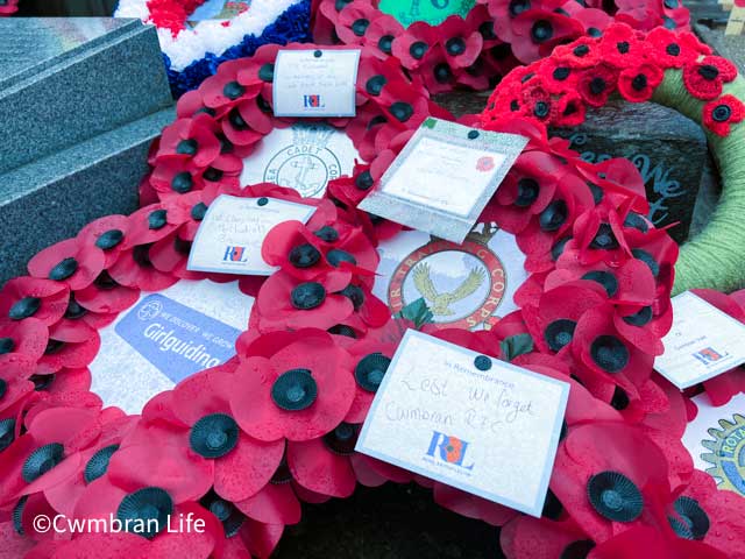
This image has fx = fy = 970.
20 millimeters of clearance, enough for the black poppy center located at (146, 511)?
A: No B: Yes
A
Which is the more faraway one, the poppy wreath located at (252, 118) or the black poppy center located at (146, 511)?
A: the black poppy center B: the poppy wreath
B
